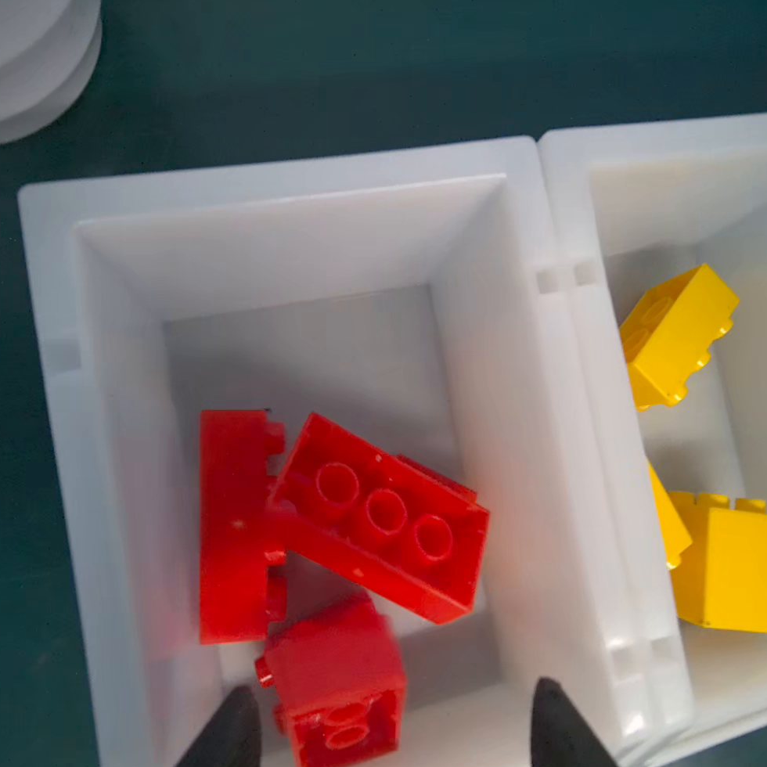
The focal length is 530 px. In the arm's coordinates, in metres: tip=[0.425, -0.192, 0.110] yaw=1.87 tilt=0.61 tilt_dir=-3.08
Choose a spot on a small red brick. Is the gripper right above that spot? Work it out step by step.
Small red brick: pixel (337, 687)
Going straight down, the gripper lands at: (345, 597)
Offset right in the image ≈ -0.004 m
Offset up in the image ≈ -0.017 m
Image right, in the arm's axes = (cos(yaw), sin(yaw)) = (cos(1.87), sin(1.87)) = (-0.295, 0.956)
Image up, in the arm's axes = (-sin(yaw), cos(yaw)) = (-0.956, -0.295)
Move = offset right * image right + offset up * image up = -0.004 * (-0.295, 0.956) + (-0.017) * (-0.956, -0.295) = (0.017, 0.001) m
Target = tip + move = (0.425, -0.192) + (0.017, 0.001) = (0.442, -0.191) m
Distance to move = sqrt(0.017^2 + 0.001^2) = 0.017 m
Lined up (within 0.02 m)? 0.017 < 0.02, so yes
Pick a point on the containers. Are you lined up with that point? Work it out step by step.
Containers: pixel (277, 182)
Going straight down, the gripper lands at: (345, 597)
Offset right in the image ≈ -0.022 m
Offset up in the image ≈ 0.101 m
Image right, in the arm's axes = (cos(yaw), sin(yaw)) = (cos(1.87), sin(1.87)) = (-0.295, 0.956)
Image up, in the arm's axes = (-sin(yaw), cos(yaw)) = (-0.956, -0.295)
Move = offset right * image right + offset up * image up = -0.022 * (-0.295, 0.956) + 0.101 * (-0.956, -0.295) = (-0.090, -0.051) m
Target = tip + move = (0.425, -0.192) + (-0.090, -0.051) = (0.335, -0.243) m
Distance to move = sqrt((-0.090)^2 + (-0.051)^2) = 0.103 m
Lined up (within 0.02 m)? 0.103 >= 0.02, so no
